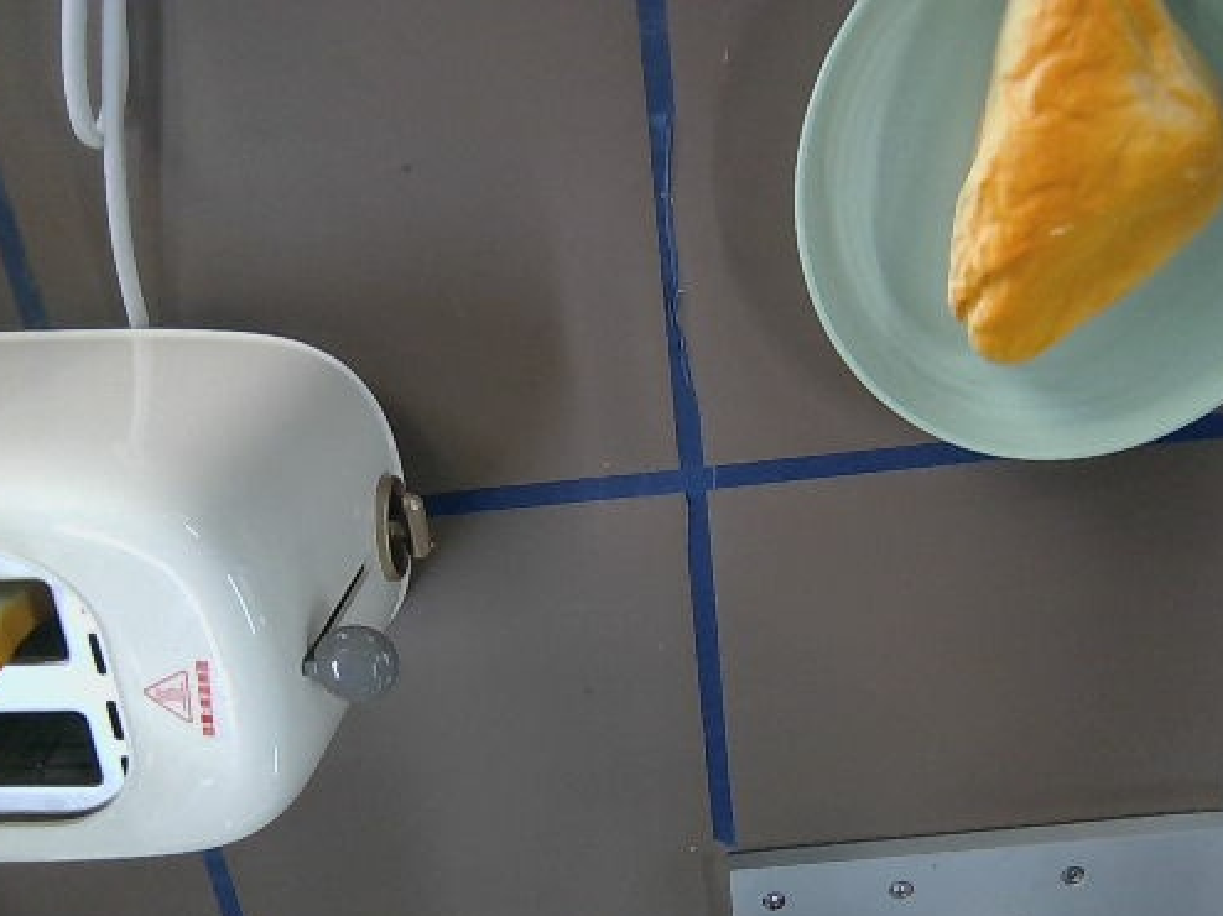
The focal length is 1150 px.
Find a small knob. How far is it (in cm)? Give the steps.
Pixel: (350, 662)
Opposite edges: (321, 640), (392, 684)
Apparent span = √((392 − 321)² + (684 − 640)²) = 84 px
Real span ≈ 2.4 cm
Depth = focal length × real span ÷ apparent span = 1150 × 2.4 ÷ 84 = 32.9 cm
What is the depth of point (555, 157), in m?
0.41
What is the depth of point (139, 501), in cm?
30.7
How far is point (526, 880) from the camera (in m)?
0.55
